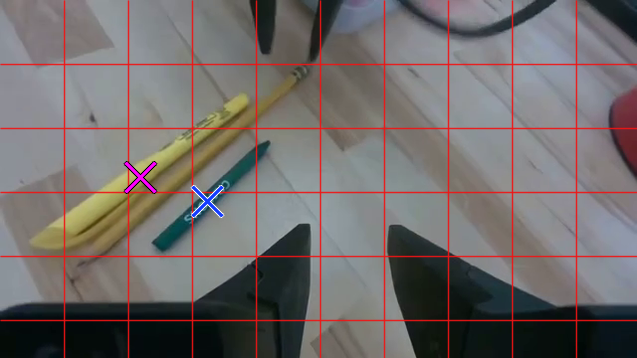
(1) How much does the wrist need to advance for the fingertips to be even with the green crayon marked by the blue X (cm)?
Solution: 7.2
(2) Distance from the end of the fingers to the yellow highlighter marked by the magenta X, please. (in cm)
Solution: 13.2
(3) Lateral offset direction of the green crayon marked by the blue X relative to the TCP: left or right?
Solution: left
